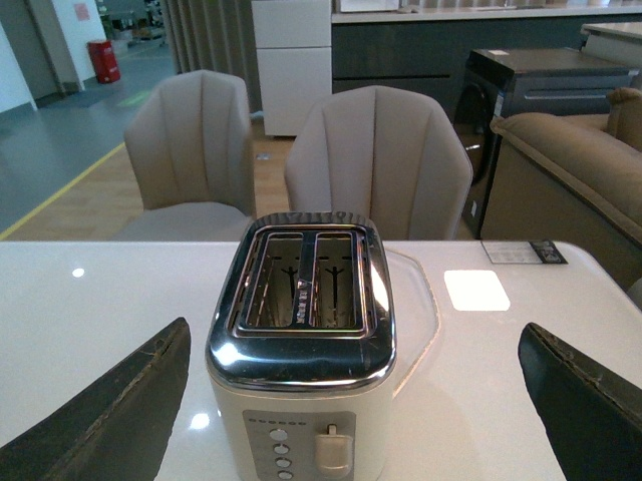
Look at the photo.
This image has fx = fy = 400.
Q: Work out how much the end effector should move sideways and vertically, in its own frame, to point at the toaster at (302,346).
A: 22 millimetres to the left / 143 millimetres down
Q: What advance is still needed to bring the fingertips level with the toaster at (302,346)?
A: 143 millimetres
